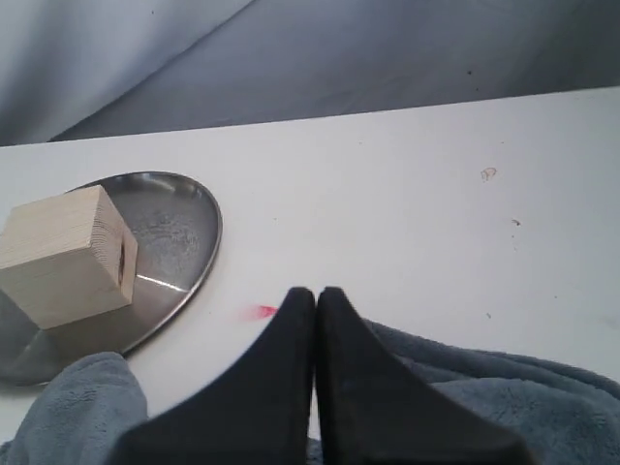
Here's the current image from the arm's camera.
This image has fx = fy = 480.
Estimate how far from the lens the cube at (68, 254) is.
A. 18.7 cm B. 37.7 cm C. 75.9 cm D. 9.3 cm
B
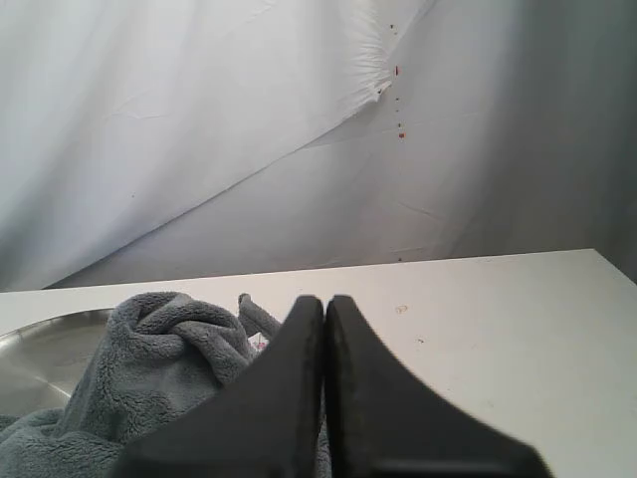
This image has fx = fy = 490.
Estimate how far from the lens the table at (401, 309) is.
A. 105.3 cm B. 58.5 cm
B
